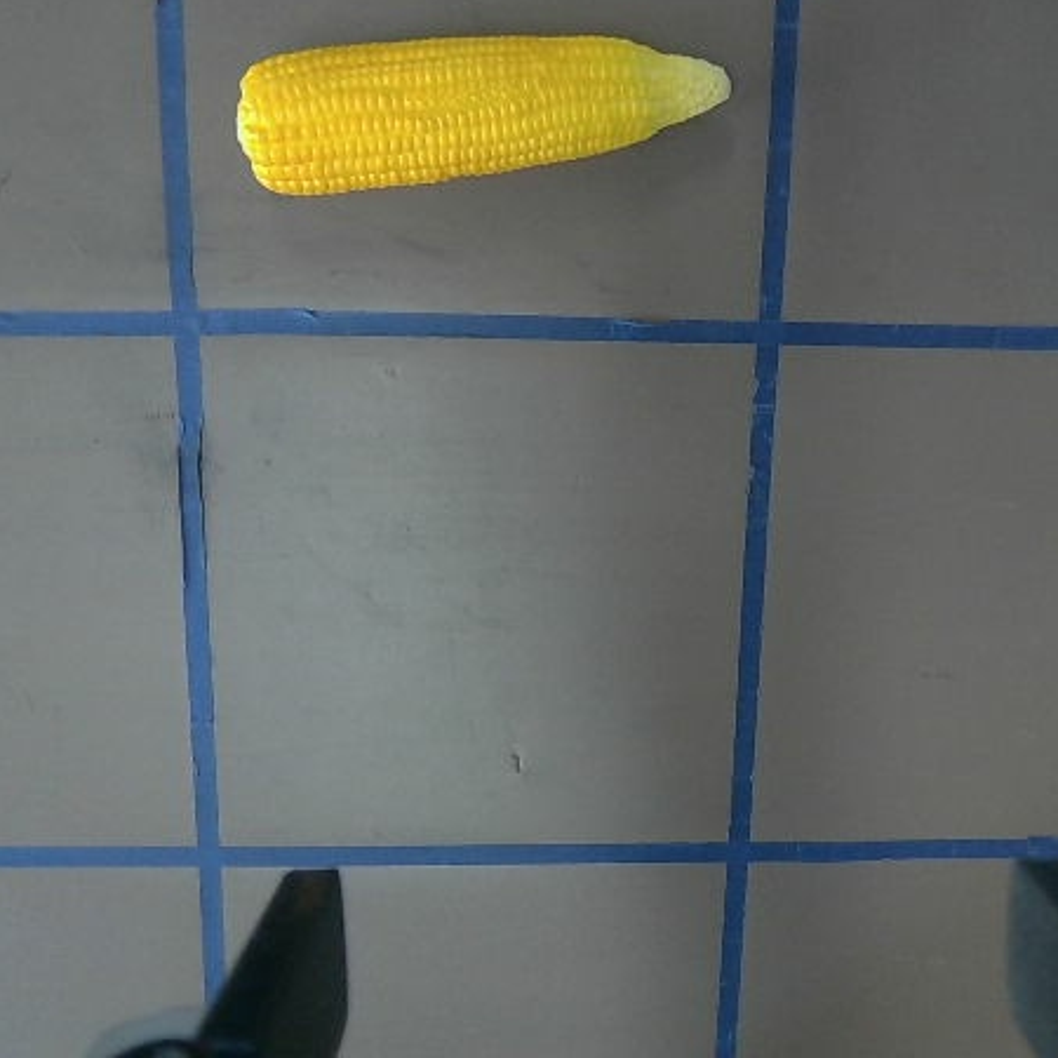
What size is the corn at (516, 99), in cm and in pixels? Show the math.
Physical size ≈ 18.2 cm
Edge pixels: (237, 131), (726, 75)
Size in the image = √((726 - 237)² + (131 - 75)²) = 492 px
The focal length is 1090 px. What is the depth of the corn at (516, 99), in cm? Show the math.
Depth = focal length · physical size / size in the image = 1090 · 18.2 / 492 = 40.3 cm
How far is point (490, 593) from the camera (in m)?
0.471
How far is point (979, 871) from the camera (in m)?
0.511
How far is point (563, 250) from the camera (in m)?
0.445
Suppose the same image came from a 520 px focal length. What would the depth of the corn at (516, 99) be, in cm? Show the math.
Depth = focal length · physical size / size in the image = 520 · 18.2 / 492 = 19.2 cm
